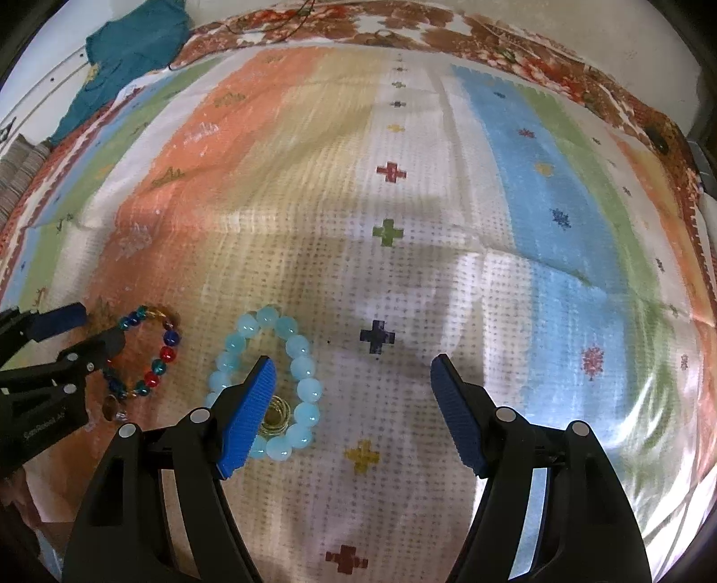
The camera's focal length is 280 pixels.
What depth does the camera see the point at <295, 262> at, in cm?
14.6 cm
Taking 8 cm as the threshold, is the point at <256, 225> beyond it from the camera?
yep
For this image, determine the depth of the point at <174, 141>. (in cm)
20.4 cm
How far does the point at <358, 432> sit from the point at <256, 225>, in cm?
12.7 cm
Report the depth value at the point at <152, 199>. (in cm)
17.0 cm
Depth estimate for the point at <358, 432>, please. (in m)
0.111 m
